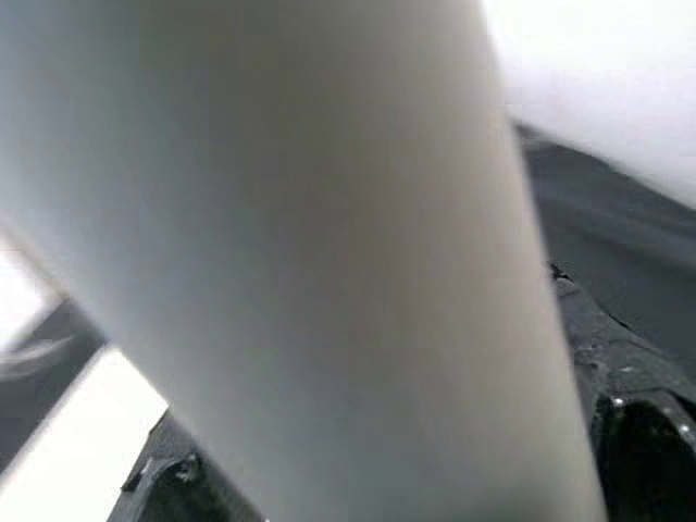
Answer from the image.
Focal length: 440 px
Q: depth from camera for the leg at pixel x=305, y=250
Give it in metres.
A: 0.050 metres
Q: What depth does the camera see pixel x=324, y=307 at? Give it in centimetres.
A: 5.2 centimetres
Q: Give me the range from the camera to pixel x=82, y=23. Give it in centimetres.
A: 4.1 centimetres
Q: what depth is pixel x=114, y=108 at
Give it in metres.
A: 0.044 metres
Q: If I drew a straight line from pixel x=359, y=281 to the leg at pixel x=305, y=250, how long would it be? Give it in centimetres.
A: 0.7 centimetres
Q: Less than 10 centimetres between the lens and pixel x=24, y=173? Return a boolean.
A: true
